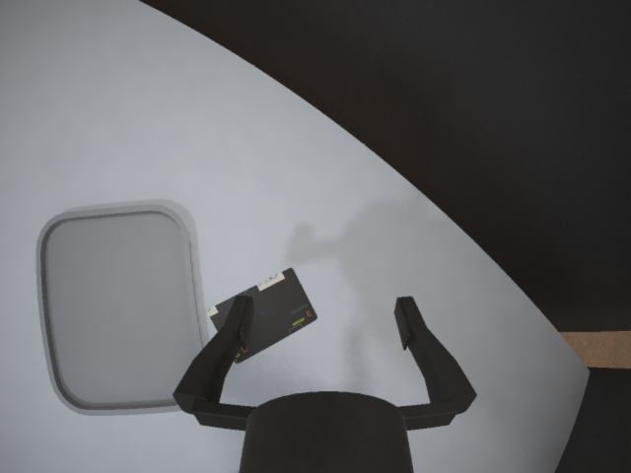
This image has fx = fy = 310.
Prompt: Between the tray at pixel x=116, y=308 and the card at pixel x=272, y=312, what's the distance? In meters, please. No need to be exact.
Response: About 0.14 m

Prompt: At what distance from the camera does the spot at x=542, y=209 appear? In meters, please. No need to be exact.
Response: About 0.38 m

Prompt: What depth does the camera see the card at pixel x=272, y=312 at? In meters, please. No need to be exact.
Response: About 0.26 m

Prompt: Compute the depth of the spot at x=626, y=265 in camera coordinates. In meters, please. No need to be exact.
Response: About 0.33 m

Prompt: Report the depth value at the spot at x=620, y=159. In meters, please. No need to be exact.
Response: About 0.23 m

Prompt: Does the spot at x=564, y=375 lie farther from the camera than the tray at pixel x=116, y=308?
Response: Yes

